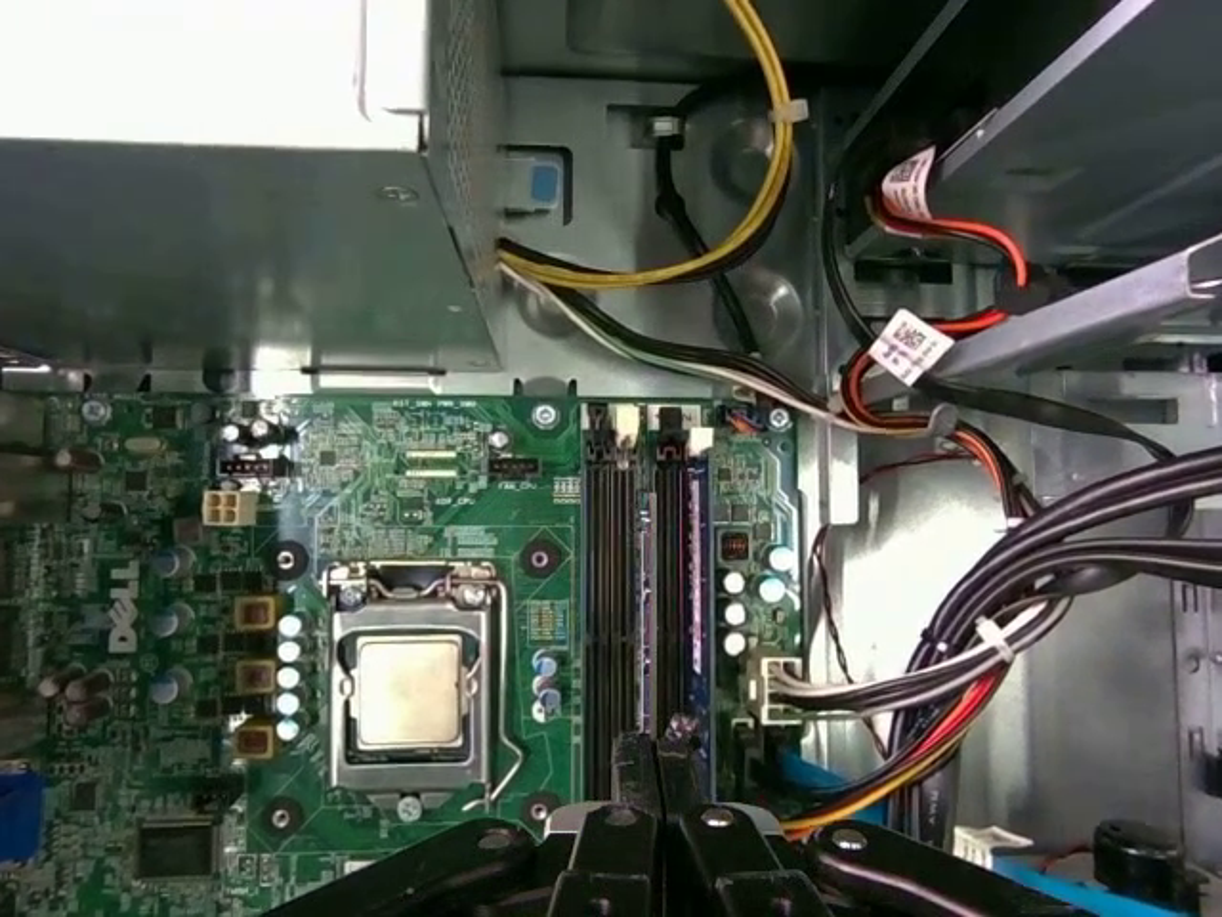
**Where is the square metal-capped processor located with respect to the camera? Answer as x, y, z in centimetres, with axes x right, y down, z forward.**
(-5.8, 6.5, 21.9)

